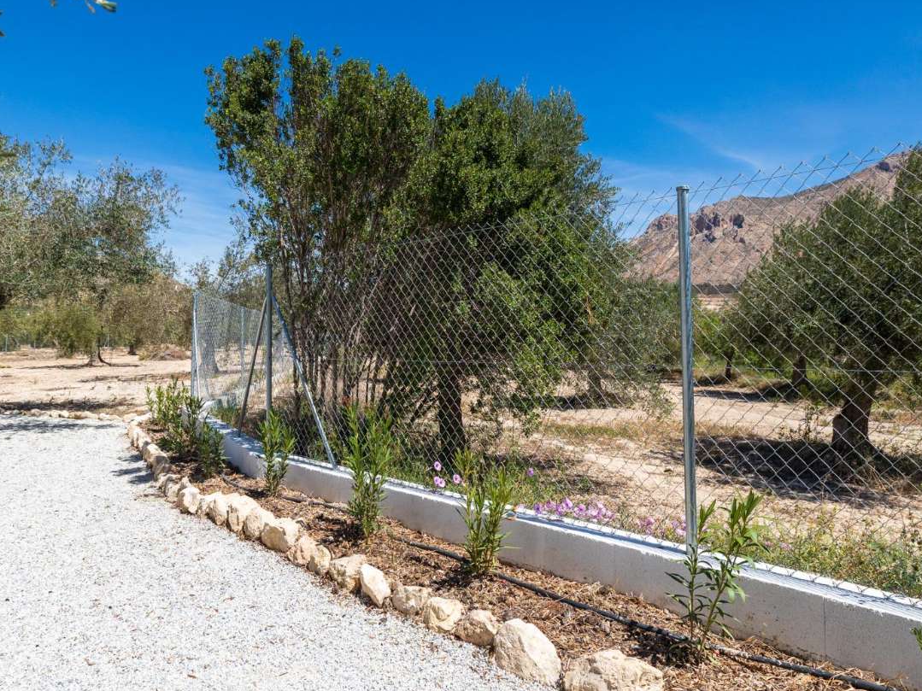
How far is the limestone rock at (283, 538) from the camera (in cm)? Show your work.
Edges: (290, 518), (271, 550)
True size ≈ 27.0 cm
Apparent size = √((290 - 271)² + (550 - 518)²) = 37 px
Focal length ≈ 650 px
Distance from the camera = focal length · true size / apparent size = 650 · 27.0 / 37 = 474.3 cm
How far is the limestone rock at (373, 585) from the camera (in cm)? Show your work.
Edges: (375, 566), (375, 605)
True size ≈ 22.7 cm
Apparent size = 605 - 566 = 39 px
Distance from the camera = focal length · true size / apparent size = 650 · 22.7 / 39 = 378.3 cm
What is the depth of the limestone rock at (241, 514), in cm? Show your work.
Edges: (240, 494), (240, 533)
True size ≈ 31.6 cm
Apparent size = 533 - 494 = 39 px
Distance from the camera = focal length · true size / apparent size = 650 · 31.6 / 39 = 526.7 cm
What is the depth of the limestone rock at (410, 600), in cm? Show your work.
Edges: (390, 598), (428, 598)
True size ≈ 21.3 cm
Apparent size = 428 - 390 = 38 px
Distance from the camera = focal length · true size / apparent size = 650 · 21.3 / 38 = 364.3 cm
